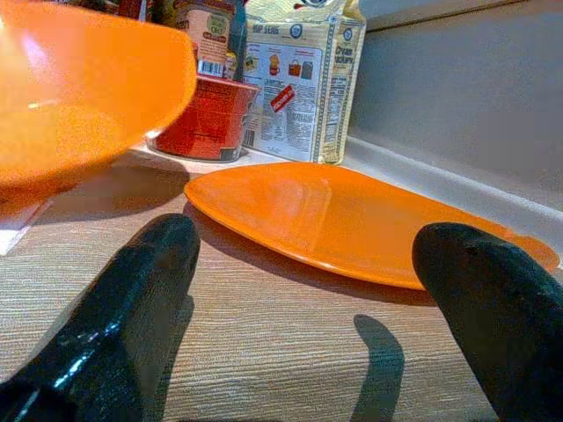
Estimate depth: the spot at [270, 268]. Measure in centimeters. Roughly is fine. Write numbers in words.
sixteen centimetres
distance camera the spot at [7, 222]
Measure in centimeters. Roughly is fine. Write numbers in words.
sixteen centimetres
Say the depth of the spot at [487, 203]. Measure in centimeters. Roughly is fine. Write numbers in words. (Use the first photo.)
thirty-three centimetres
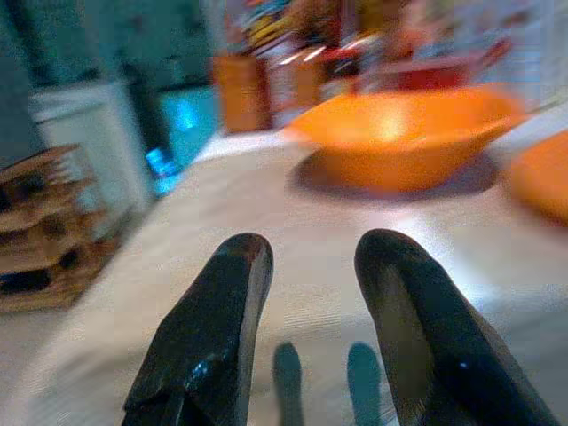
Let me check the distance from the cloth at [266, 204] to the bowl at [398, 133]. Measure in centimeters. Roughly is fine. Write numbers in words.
seventeen centimetres
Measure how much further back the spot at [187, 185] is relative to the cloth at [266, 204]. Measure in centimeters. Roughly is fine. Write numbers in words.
seven centimetres
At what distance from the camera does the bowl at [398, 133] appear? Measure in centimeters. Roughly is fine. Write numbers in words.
thirty-six centimetres
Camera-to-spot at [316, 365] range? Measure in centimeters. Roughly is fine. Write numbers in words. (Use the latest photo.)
eighteen centimetres
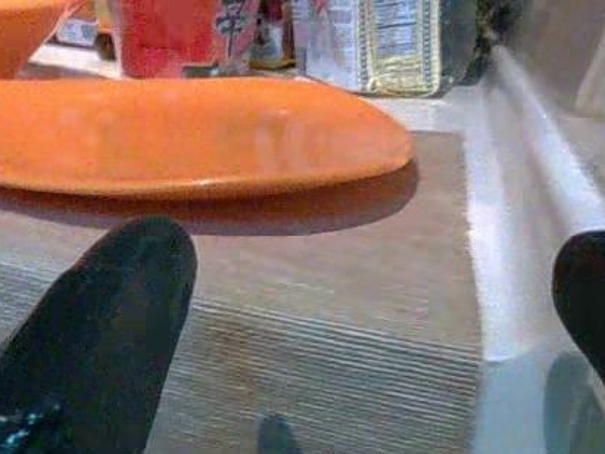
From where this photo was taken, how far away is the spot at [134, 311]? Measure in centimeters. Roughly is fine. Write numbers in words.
eight centimetres
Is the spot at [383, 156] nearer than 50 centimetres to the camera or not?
yes
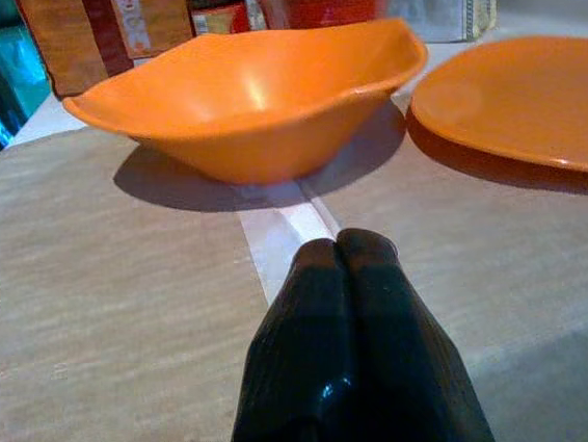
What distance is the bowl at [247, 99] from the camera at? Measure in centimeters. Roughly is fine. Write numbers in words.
twenty-nine centimetres
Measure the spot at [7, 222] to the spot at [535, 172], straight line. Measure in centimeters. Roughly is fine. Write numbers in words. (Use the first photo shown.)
thirty-seven centimetres
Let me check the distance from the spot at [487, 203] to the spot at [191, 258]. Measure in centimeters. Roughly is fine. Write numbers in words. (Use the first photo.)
thirty-two centimetres
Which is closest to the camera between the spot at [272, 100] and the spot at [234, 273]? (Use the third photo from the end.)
the spot at [234, 273]
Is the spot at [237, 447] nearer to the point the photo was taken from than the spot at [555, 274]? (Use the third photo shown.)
no
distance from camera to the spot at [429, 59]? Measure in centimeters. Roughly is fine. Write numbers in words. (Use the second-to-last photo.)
forty-six centimetres
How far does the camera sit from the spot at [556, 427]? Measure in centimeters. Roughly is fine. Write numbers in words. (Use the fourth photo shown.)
eleven centimetres
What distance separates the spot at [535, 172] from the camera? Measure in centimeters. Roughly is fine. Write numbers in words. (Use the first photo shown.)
thirty centimetres
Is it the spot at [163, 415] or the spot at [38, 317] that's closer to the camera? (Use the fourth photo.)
the spot at [163, 415]
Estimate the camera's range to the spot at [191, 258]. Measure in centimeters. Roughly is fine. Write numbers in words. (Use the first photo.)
nine centimetres
